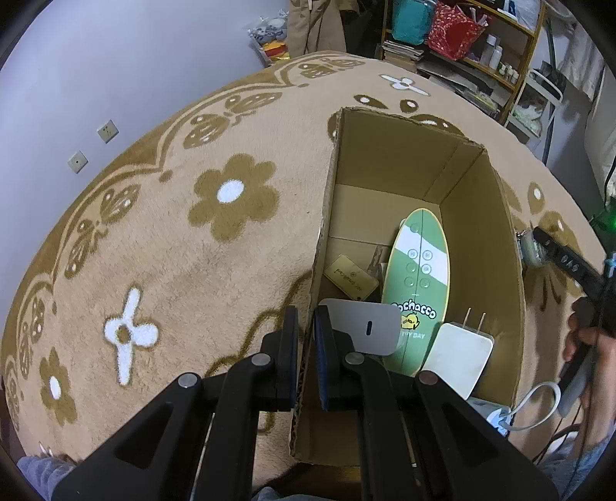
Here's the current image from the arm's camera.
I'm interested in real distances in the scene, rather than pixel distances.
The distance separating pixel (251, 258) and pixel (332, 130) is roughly 213 mm.
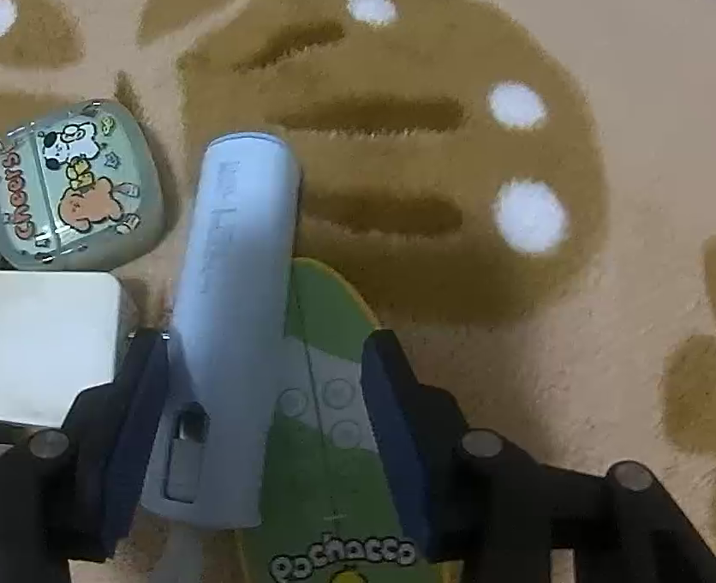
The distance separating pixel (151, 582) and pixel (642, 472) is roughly 126 mm.
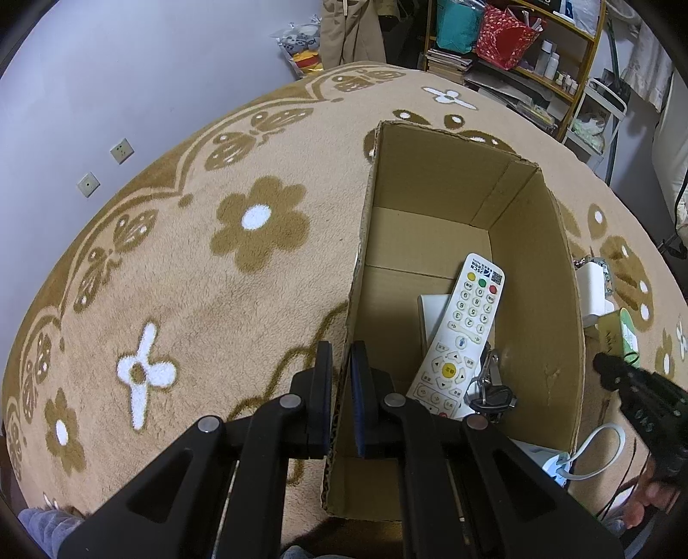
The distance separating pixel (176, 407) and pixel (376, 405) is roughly 212 mm.
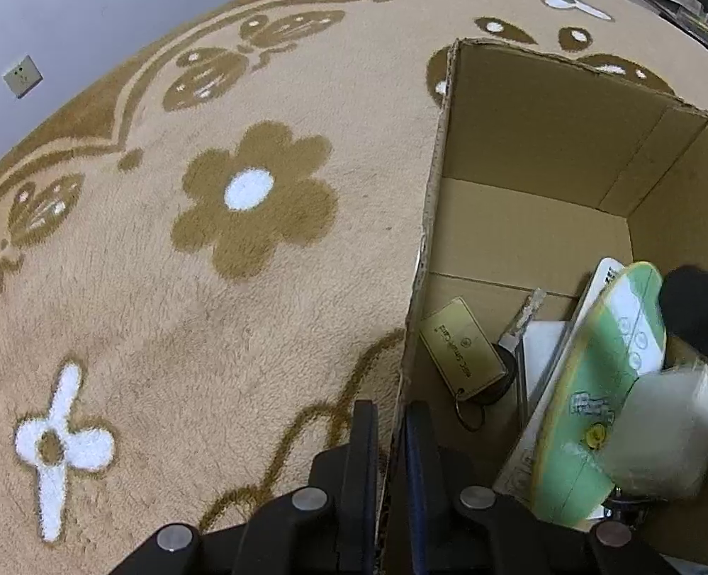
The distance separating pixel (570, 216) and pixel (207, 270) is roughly 229 mm.
